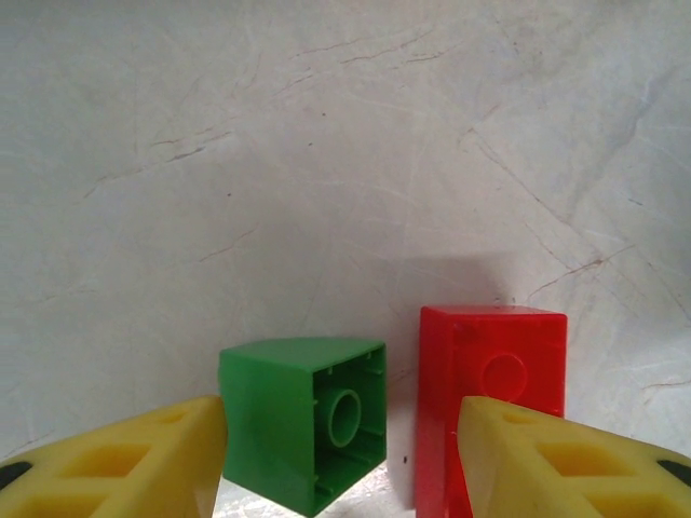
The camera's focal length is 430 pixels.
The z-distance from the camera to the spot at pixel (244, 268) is eleven centimetres.
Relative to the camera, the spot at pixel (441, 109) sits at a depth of twelve centimetres.
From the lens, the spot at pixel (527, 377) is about ten centimetres away.
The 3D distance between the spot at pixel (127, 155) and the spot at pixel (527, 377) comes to twelve centimetres.
